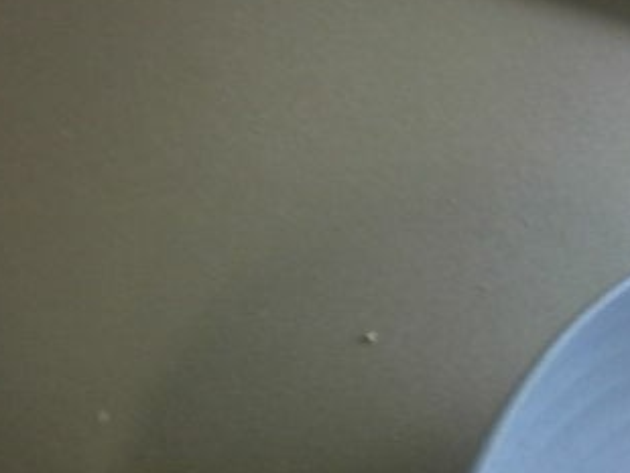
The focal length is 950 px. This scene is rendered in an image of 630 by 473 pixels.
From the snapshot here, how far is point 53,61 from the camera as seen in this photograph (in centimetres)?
20.3

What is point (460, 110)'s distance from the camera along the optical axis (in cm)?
25.0

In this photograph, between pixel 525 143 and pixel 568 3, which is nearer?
pixel 525 143

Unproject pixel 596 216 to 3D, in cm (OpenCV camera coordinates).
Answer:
(7.8, -0.6, 26.2)

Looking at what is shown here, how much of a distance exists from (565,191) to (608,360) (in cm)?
7.7

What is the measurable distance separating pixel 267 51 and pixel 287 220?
0.042 m

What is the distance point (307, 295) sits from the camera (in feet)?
0.705

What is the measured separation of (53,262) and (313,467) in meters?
0.070

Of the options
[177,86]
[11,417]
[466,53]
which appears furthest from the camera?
[466,53]

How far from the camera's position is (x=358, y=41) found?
241 millimetres

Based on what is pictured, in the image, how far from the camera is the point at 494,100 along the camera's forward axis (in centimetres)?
25.6

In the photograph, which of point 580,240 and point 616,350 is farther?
point 580,240

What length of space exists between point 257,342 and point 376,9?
95 mm

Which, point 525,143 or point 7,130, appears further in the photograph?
point 525,143

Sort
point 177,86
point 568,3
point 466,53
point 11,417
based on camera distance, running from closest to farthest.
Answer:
point 11,417
point 177,86
point 466,53
point 568,3

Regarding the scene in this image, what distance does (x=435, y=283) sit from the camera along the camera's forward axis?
23.2cm

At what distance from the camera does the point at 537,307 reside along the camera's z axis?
0.244 metres

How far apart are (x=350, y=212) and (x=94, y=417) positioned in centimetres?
7.8

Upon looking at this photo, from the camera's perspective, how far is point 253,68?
8.85 inches

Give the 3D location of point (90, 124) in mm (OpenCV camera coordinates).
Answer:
(-48, -24, 203)

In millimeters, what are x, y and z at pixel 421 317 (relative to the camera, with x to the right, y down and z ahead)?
(26, 20, 227)

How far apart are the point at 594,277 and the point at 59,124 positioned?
14.5 centimetres

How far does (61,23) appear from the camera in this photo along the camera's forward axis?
0.678ft
